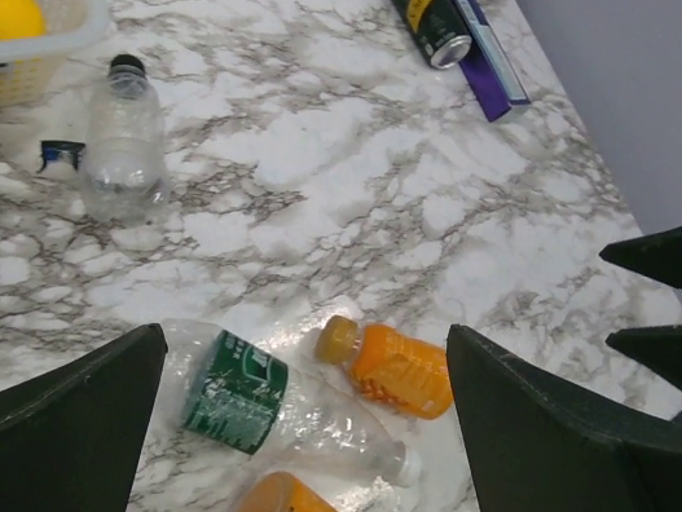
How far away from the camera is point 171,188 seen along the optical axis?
429 mm

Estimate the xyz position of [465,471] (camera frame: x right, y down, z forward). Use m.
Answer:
(0.114, 0.199, 0.463)

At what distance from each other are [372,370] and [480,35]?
507 millimetres

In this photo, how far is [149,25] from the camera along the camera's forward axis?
48.3cm

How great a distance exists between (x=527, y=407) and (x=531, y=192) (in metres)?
0.64

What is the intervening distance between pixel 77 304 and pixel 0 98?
162 mm

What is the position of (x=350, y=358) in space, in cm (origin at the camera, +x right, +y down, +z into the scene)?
(0.7, 8.4, 41.3)

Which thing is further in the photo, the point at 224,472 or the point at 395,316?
the point at 395,316

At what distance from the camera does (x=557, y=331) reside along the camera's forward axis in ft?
1.97

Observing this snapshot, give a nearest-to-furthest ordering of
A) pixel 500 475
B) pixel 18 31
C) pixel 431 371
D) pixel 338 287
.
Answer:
pixel 500 475, pixel 18 31, pixel 431 371, pixel 338 287

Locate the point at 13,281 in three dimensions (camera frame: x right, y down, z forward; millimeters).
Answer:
(-228, 18, 342)

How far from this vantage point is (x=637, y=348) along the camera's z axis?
0.31 meters

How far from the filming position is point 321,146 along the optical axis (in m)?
0.53

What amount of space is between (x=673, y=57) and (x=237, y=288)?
2.398 feet

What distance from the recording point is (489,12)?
32.10 inches

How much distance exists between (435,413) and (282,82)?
364 mm

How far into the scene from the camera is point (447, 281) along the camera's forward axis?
54.4 cm

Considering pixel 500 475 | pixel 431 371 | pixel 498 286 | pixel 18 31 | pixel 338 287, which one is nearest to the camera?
pixel 500 475

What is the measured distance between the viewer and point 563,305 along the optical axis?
2.045 feet

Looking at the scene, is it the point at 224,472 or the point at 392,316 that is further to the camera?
the point at 392,316

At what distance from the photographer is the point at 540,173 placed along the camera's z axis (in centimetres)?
70.7

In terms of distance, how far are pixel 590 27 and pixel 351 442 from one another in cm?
79.5
